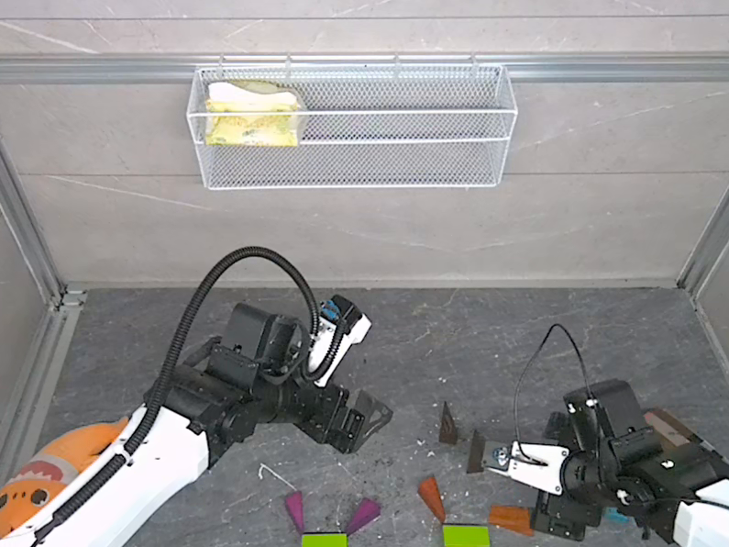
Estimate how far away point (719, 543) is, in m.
0.532
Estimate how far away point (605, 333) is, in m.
1.165
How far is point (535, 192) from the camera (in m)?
1.117
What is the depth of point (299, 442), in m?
1.022
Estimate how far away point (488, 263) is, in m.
1.237
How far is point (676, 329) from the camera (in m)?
1.167
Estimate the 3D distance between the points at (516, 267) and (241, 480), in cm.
63.6
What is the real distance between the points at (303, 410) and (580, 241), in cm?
73.8
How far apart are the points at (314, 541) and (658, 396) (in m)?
0.609
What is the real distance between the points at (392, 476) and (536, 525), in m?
0.269
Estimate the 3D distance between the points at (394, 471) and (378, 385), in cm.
15.7
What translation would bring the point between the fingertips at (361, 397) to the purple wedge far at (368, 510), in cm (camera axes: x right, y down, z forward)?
1.4, 16.9, 14.0
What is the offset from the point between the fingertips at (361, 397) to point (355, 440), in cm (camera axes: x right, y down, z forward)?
-1.0, 3.7, -9.5
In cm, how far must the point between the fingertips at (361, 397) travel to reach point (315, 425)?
10.4
